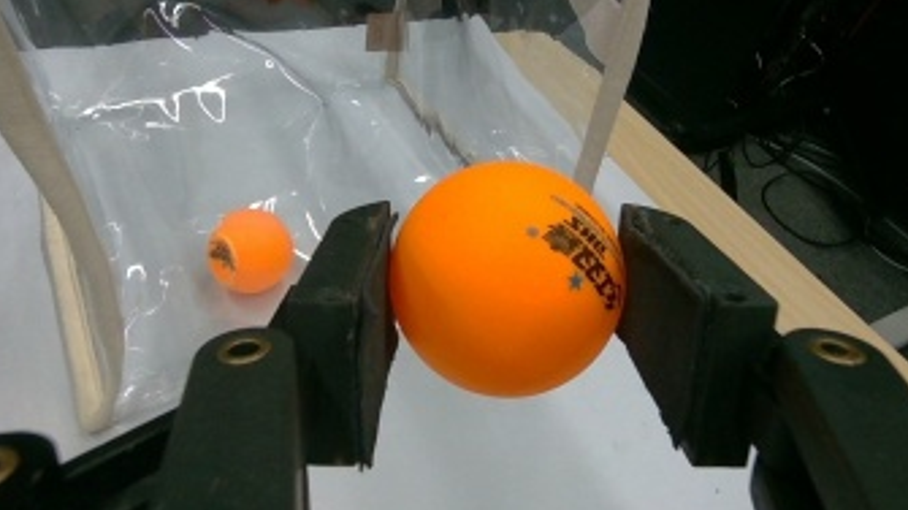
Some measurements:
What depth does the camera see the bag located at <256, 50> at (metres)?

around 0.399 metres

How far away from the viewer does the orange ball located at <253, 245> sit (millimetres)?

around 271 millimetres

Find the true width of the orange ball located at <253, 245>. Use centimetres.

around 3.7 centimetres

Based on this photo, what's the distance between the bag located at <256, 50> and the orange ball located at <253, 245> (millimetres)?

around 185 millimetres

